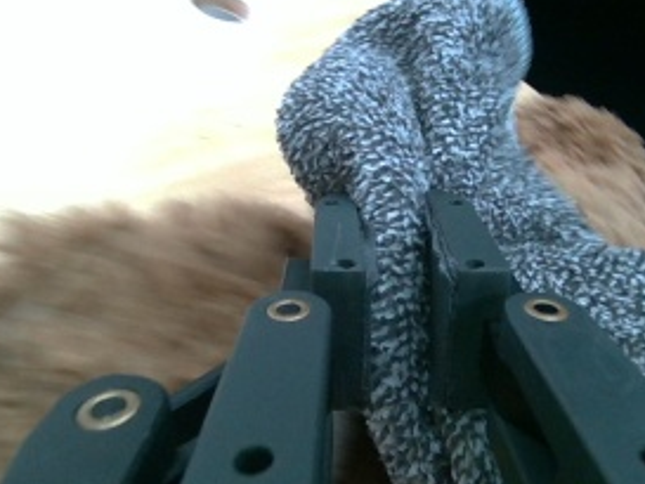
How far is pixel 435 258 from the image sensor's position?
3.62 inches

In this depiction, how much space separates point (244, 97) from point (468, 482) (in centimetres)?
29.6

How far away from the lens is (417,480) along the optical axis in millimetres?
95

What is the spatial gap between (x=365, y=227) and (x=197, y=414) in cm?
4.7

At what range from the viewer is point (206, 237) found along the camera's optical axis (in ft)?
0.850

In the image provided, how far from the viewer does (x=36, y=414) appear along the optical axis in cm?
18.8

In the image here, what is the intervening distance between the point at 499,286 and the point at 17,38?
1.107 ft

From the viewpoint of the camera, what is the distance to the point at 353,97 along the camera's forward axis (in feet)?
0.379

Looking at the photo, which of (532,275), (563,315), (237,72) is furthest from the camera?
(237,72)

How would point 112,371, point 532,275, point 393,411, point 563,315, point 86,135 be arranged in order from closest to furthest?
point 563,315
point 393,411
point 532,275
point 112,371
point 86,135

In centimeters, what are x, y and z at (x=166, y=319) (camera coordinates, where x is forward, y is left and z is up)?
(22.6, 6.7, -3.4)

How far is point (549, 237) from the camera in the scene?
132 mm

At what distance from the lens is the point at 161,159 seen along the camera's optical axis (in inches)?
11.25

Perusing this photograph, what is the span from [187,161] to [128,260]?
0.075 m

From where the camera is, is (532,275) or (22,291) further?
(22,291)

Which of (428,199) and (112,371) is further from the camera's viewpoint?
(112,371)

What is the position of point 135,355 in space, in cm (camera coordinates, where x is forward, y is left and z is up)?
(21.2, 7.5, -4.6)

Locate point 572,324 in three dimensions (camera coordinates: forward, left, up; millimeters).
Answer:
(70, -36, -12)

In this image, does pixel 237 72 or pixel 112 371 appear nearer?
pixel 112 371

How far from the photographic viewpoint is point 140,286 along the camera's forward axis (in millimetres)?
233

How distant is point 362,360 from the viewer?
88mm

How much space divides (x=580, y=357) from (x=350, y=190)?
0.197 ft

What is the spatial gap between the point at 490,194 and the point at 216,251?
15.3cm
